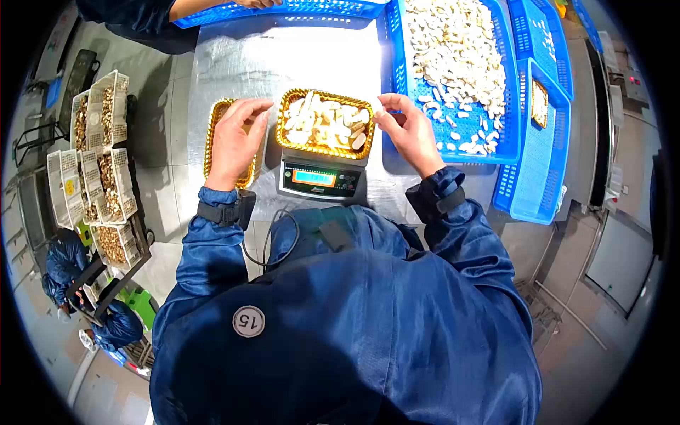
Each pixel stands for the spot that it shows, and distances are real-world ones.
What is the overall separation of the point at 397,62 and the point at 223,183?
503mm

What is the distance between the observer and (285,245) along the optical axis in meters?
0.425

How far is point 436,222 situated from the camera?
0.327 m

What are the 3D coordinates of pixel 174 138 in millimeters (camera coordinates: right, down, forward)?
(-1059, -438, 1109)

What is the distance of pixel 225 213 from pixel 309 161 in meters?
0.218

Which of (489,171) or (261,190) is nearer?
(261,190)

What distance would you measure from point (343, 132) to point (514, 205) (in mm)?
593

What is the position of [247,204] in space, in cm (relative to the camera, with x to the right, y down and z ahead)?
(-14.7, -0.1, 35.0)

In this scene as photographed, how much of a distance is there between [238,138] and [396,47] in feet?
1.539

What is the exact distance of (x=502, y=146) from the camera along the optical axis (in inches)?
21.36

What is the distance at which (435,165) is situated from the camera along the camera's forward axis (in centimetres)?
30.6

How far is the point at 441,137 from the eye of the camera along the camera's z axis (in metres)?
0.545

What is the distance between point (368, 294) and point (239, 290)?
120 millimetres

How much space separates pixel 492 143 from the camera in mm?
553

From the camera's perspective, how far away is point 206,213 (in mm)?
291

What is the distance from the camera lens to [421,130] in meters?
0.298

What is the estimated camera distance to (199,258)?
277mm

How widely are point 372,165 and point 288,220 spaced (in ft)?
0.847

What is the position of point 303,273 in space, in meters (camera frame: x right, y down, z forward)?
(-0.029, 0.066, 0.201)
